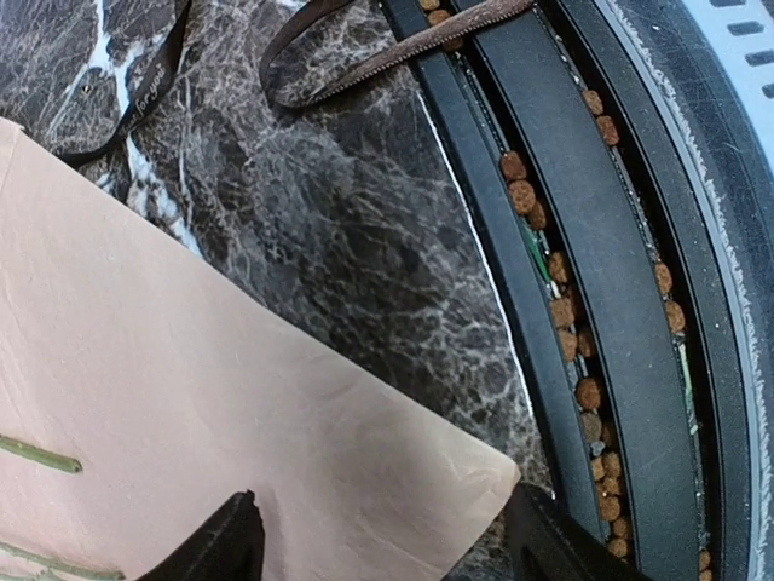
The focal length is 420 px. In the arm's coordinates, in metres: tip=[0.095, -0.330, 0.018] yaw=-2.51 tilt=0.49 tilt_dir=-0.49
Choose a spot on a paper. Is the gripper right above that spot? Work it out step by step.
Paper: pixel (146, 372)
Going straight down, the gripper lands at: (394, 495)
Offset right in the image ≈ -0.081 m
Offset up in the image ≈ 0.030 m
Image right, in the arm's axes = (cos(yaw), sin(yaw)) = (cos(-2.51), sin(-2.51)) = (-0.807, -0.590)
Image up, in the arm's axes = (-sin(yaw), cos(yaw)) = (0.590, -0.807)
Move = offset right · image right + offset up · image up = -0.081 · (-0.807, -0.590) + 0.030 · (0.590, -0.807) = (0.083, 0.024) m
Goal = tip + move = (0.095, -0.330) + (0.083, 0.024) = (0.178, -0.306) m
Length of the move = √(0.083² + 0.024²) = 0.086 m
Lined up (within 0.02 m)? 0.086 ≥ 0.02, so no
